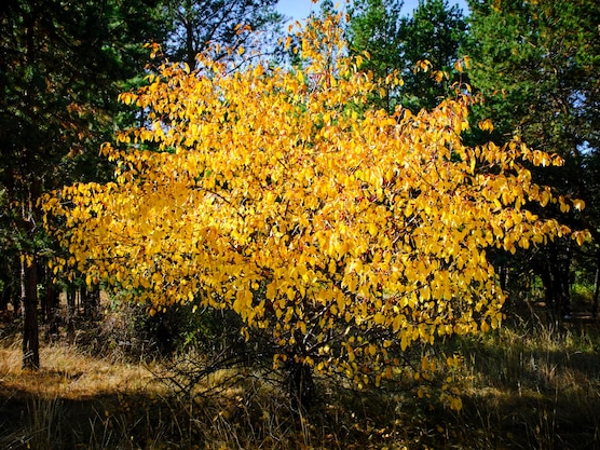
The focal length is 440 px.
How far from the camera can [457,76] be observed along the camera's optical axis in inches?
547

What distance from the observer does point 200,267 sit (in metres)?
3.98

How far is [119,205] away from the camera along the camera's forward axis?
3.78m

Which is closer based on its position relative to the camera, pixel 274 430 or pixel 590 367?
pixel 274 430

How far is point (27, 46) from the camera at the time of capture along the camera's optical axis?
6.56 meters

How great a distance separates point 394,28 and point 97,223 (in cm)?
1179

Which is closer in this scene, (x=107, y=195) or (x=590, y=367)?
(x=107, y=195)

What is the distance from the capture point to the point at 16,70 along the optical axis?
594 centimetres

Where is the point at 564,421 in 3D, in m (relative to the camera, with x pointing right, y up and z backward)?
(2.79, -2.06, -4.59)

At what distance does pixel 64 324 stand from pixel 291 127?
31.0 ft

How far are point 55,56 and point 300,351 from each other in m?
5.85

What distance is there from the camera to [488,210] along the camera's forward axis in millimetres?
2713

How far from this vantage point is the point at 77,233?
4.06 m

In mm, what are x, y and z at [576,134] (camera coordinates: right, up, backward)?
(5514, 1806, -8687)

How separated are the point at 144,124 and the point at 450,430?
1030 cm

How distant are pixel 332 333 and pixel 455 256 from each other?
2077 millimetres

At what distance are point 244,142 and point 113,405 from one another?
3.84 m

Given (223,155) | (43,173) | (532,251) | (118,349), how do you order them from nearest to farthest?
1. (223,155)
2. (43,173)
3. (118,349)
4. (532,251)

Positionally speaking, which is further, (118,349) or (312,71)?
(118,349)

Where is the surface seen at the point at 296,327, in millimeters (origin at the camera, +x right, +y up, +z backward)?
(-32, -906, -3900)

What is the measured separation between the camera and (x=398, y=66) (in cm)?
1300

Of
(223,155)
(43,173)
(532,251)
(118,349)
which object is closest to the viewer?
(223,155)

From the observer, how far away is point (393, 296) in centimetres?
343
